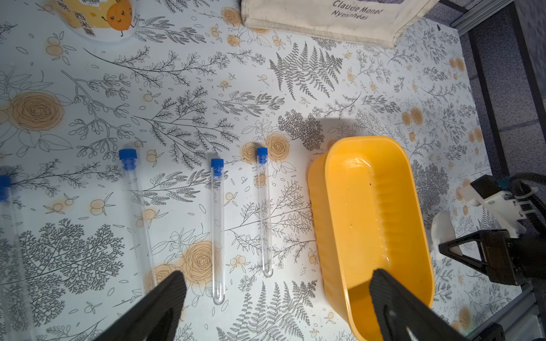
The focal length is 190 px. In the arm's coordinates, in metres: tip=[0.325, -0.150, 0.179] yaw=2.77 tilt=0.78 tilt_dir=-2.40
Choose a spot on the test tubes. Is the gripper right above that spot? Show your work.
Test tubes: pixel (217, 230)
Going straight down, the gripper lands at: (225, 240)
Error right in the picture ≈ -0.010 m
Error up in the picture ≈ 0.011 m
Picture right, in the arm's axes = (cos(yaw), sin(yaw)) = (cos(2.77), sin(2.77)) = (-0.932, 0.363)
Picture up, in the arm's axes = (-sin(yaw), cos(yaw)) = (-0.363, -0.932)
Move = error right × picture right + error up × picture up = -0.010 × (-0.932, 0.363) + 0.011 × (-0.363, -0.932) = (0.005, -0.014) m
New position = tip + move = (0.325, -0.150) + (0.005, -0.014) = (0.330, -0.164) m
Distance to move = √(0.005² + (-0.014)²) = 0.015 m
Lined up (within 0.02 m)? 0.015 < 0.02, so yes
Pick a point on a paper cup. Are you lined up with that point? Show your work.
Paper cup: pixel (97, 18)
Going straight down, the gripper lands at: (225, 240)
Error right in the picture ≈ -0.143 m
Error up in the picture ≈ 0.213 m
Picture right, in the arm's axes = (cos(yaw), sin(yaw)) = (cos(2.77), sin(2.77)) = (-0.932, 0.363)
Picture up, in the arm's axes = (-sin(yaw), cos(yaw)) = (-0.363, -0.932)
Move = error right × picture right + error up × picture up = -0.143 × (-0.932, 0.363) + 0.213 × (-0.363, -0.932) = (0.056, -0.250) m
New position = tip + move = (0.325, -0.150) + (0.056, -0.250) = (0.381, -0.400) m
Distance to move = √(0.056² + (-0.250)²) = 0.256 m
Lined up (within 0.02 m)? 0.256 ≥ 0.02, so no
